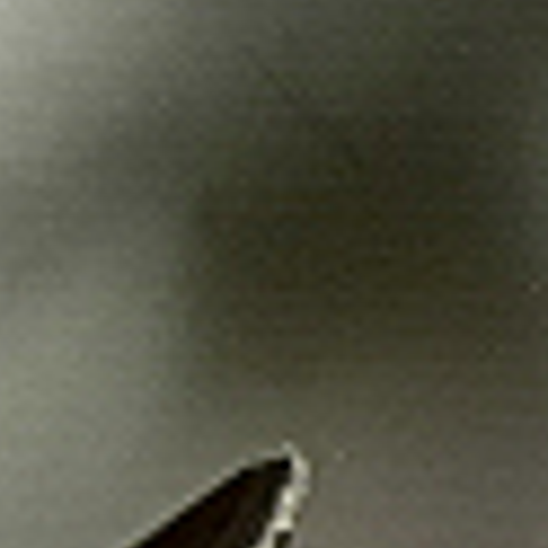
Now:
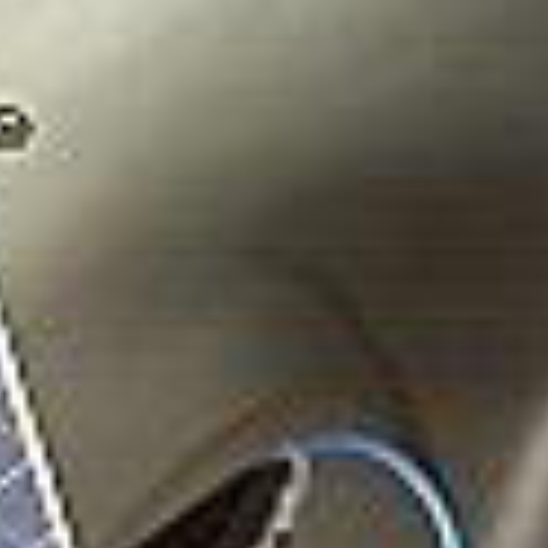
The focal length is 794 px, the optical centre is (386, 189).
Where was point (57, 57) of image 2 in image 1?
out of view
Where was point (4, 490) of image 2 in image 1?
out of view
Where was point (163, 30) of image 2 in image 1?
[46, 428]
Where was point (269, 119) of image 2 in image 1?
[196, 462]
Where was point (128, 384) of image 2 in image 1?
out of view
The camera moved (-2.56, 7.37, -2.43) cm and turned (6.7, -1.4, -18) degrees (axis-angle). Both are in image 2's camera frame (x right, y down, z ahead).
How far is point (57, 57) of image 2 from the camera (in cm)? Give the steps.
Match in image 1: out of view, so can't triangulate
Estimated depth ≈ 16.3 cm
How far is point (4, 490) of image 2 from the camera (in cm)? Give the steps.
Match in image 1: out of view, so can't triangulate
Estimated depth ≈ 52.6 cm
